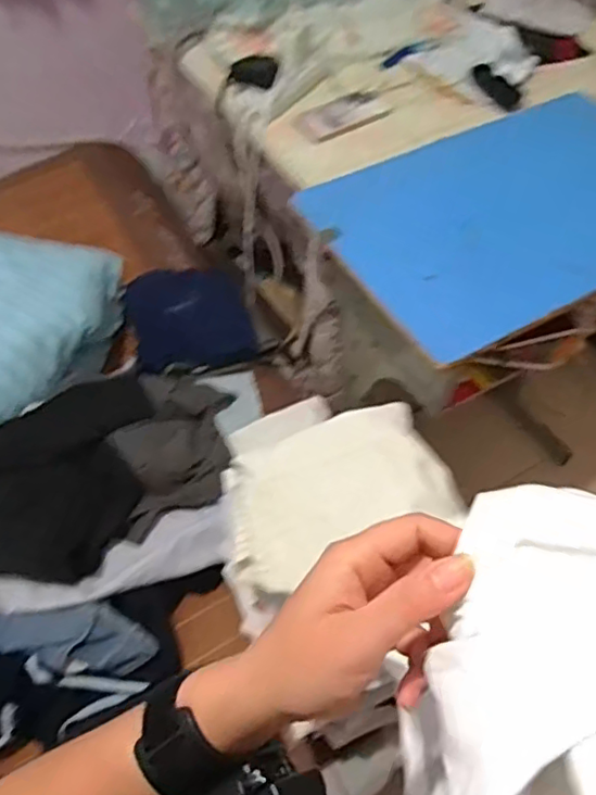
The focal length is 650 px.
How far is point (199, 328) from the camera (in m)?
1.262
